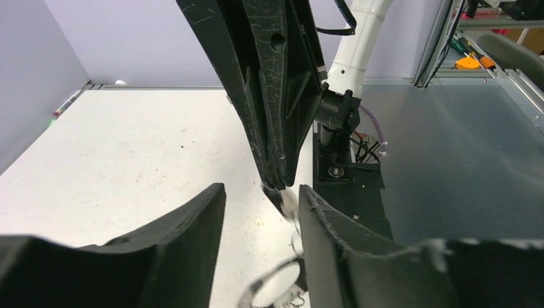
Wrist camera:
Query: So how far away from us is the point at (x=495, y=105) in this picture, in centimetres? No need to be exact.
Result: approximately 70 centimetres
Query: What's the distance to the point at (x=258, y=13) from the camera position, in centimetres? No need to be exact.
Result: approximately 14 centimetres
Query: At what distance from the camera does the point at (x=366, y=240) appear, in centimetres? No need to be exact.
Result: approximately 7 centimetres
